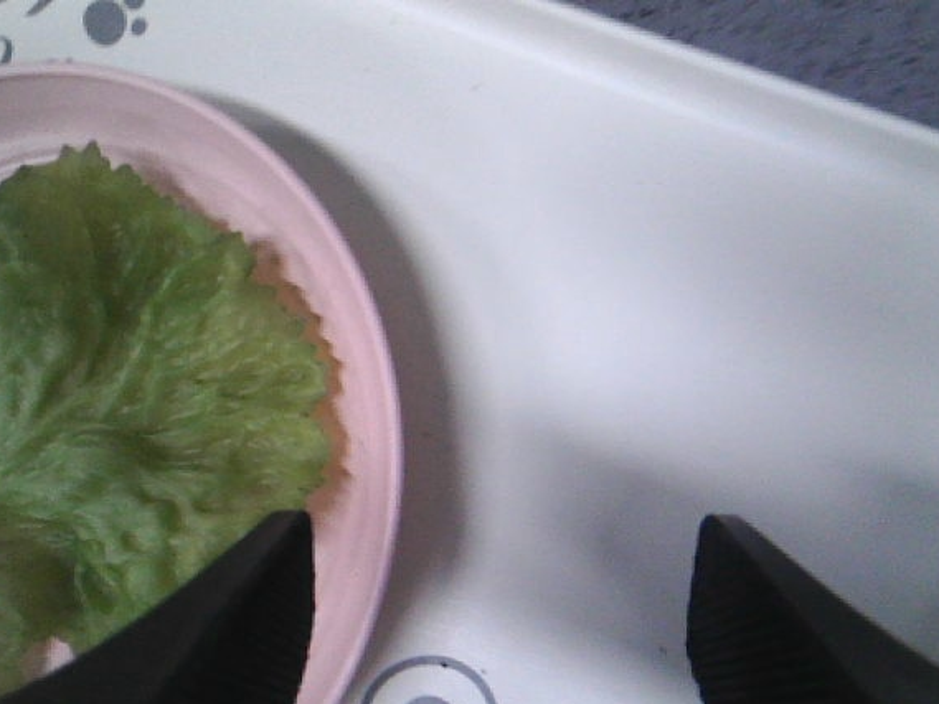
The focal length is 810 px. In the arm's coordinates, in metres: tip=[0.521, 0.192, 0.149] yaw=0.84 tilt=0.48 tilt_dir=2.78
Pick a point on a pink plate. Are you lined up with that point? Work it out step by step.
Pink plate: at (150, 127)
Spot straight below the gripper: (562, 516)
Error right in the image ≈ -0.114 m
Error up in the image ≈ 0.102 m
Image right, in the arm's axes = (cos(yaw), sin(yaw)) = (cos(0.84), sin(0.84)) = (0.667, 0.745)
Image up, in the arm's axes = (-sin(yaw), cos(yaw)) = (-0.745, 0.667)
Move = error right · image right + error up · image up = -0.114 · (0.667, 0.745) + 0.102 · (-0.745, 0.667) = (-0.152, -0.017) m
New position = tip + move = (0.521, 0.192) + (-0.152, -0.017) = (0.369, 0.175) m
Distance to move = √((-0.152)² + (-0.017)²) = 0.153 m
Lined up (within 0.02 m)? 0.153 ≥ 0.02, so no
